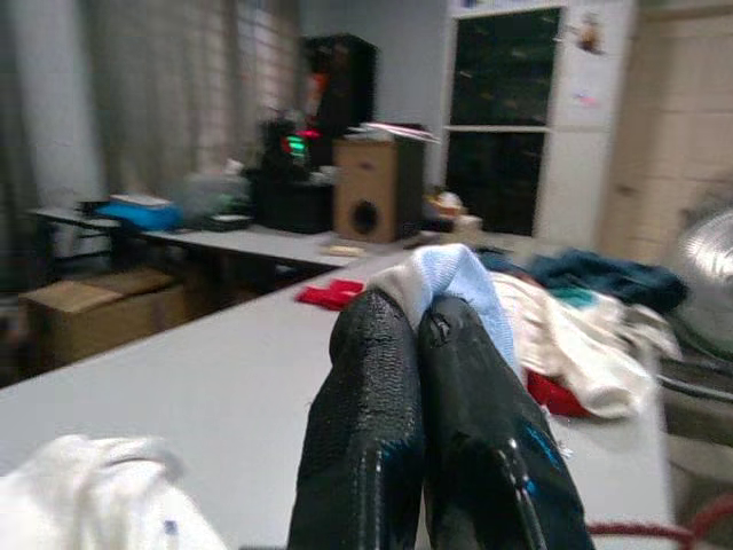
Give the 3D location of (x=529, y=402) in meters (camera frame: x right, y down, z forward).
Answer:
(0.023, 0.018, 0.065)

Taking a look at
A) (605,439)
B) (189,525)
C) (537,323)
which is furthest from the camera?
(537,323)

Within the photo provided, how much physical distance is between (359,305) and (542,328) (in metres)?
0.626

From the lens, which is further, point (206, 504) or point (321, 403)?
point (206, 504)

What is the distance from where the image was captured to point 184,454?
1.496ft

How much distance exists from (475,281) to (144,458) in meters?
0.396

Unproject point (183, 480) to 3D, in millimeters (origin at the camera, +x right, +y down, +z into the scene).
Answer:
(-168, 185, 421)

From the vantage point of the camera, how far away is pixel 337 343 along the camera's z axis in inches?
3.24

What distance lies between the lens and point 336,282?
982 millimetres

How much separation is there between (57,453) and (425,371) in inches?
18.52

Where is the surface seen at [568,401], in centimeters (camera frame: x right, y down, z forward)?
(23.9, 14.8, 55.1)

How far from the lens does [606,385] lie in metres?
0.521

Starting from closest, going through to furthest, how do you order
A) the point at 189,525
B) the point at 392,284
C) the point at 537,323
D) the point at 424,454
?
1. the point at 424,454
2. the point at 392,284
3. the point at 189,525
4. the point at 537,323

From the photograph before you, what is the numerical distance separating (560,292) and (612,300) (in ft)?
0.262

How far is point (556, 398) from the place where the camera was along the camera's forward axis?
557 mm

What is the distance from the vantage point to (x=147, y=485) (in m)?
0.366

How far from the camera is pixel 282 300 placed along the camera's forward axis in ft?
3.032

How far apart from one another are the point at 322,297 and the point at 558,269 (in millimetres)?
441

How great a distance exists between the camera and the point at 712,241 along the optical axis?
3.816 ft

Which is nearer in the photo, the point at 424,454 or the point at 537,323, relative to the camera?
the point at 424,454

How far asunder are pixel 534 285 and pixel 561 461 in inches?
27.73

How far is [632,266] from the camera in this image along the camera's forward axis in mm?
850
